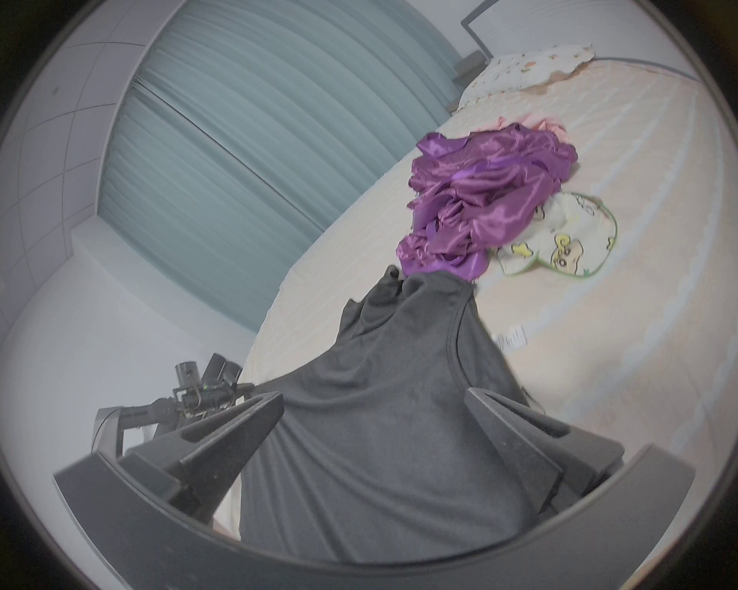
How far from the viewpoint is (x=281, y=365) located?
492 mm

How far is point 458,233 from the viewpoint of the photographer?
7.83 inches

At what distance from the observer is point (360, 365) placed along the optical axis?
0.892 feet

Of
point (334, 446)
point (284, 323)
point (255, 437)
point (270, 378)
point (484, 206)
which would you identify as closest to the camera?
point (255, 437)

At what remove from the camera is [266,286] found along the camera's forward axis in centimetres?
191.2

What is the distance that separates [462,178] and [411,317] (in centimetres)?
17.3

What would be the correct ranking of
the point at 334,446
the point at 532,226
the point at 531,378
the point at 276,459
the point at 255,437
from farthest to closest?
the point at 276,459 → the point at 334,446 → the point at 532,226 → the point at 531,378 → the point at 255,437

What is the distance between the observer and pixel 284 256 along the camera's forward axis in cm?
171.3

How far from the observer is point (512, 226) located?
0.494ft

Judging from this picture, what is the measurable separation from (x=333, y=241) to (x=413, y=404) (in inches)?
32.79

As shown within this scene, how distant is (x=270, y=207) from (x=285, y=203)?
0.443ft

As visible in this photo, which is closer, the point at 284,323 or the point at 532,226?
the point at 532,226

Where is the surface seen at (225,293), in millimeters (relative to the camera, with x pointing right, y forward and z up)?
(-1578, 1921, 28)

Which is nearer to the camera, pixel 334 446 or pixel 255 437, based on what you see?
pixel 255 437

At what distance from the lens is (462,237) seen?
0.641ft

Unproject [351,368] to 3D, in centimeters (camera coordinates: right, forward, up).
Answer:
(-2.5, 28.8, -10.9)

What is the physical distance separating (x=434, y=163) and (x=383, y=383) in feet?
1.199

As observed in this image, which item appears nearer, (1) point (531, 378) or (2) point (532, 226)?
(1) point (531, 378)

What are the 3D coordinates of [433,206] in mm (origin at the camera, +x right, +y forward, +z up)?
(84, 235, 115)

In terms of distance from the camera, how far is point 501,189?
166mm

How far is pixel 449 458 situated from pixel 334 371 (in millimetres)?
217

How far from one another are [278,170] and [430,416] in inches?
66.20

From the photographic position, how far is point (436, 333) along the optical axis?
0.683 ft
